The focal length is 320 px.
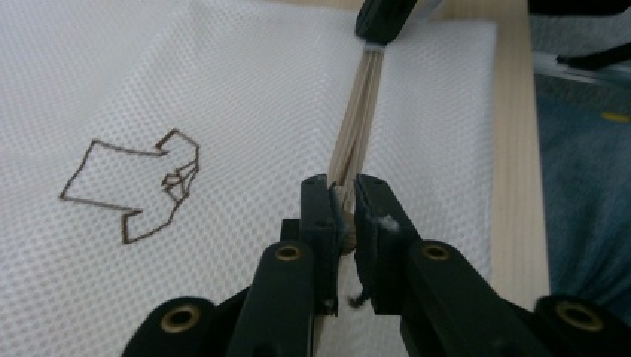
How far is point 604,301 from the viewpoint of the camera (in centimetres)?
21.5

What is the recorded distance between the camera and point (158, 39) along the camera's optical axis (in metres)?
0.208

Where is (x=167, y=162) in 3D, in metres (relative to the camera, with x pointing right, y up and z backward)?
(-0.078, 0.008, -0.170)

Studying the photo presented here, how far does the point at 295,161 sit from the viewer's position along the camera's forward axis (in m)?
0.172

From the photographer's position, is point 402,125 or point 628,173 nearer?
point 402,125

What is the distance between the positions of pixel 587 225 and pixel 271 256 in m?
0.246

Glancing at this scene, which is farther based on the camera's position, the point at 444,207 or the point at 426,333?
the point at 444,207

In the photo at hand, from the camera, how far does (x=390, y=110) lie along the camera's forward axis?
18.5 centimetres

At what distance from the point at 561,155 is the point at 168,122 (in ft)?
0.875

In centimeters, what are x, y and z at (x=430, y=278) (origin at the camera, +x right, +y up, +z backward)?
(2.2, -2.0, -6.3)

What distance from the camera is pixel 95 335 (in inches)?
5.20

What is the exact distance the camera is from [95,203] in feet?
0.521

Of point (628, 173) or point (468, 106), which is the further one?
point (628, 173)

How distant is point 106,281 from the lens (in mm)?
142

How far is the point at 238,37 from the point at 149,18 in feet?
0.216

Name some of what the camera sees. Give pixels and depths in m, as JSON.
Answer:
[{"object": "zipper", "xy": [357, 125], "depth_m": 0.181}, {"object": "small line drawing", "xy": [139, 185], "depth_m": 0.164}]

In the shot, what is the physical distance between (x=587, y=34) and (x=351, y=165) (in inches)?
63.69

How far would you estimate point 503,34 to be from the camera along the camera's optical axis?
22.5 cm
